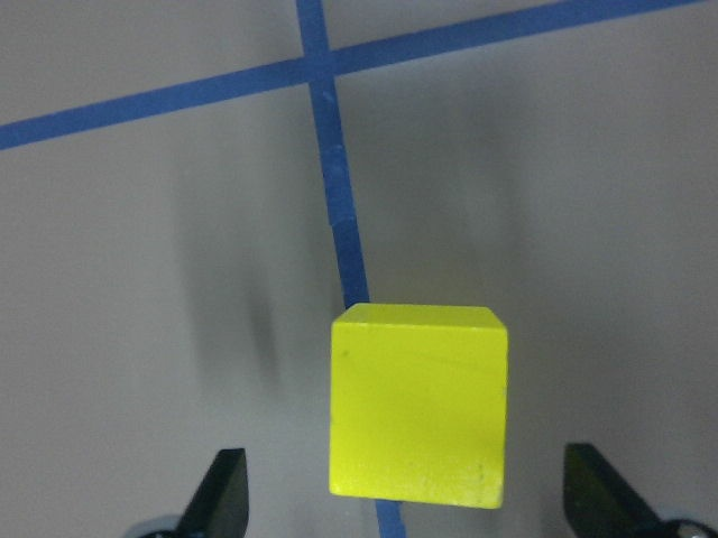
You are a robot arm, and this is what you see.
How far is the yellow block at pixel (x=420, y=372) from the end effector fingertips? About 3.4 cm.
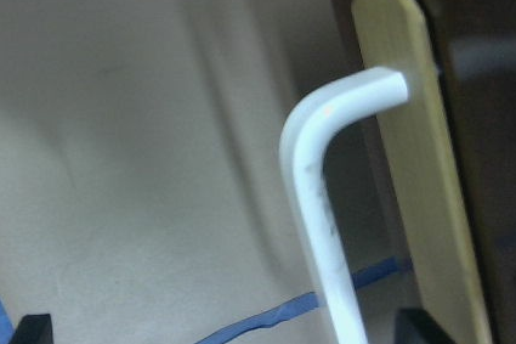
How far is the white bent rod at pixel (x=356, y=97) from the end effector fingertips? About 7.4 cm.
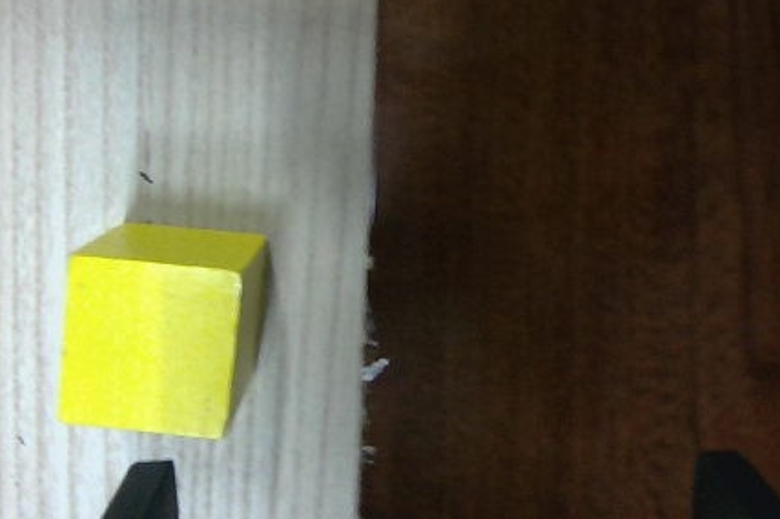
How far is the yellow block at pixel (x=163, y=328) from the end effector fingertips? About 10.6 cm.
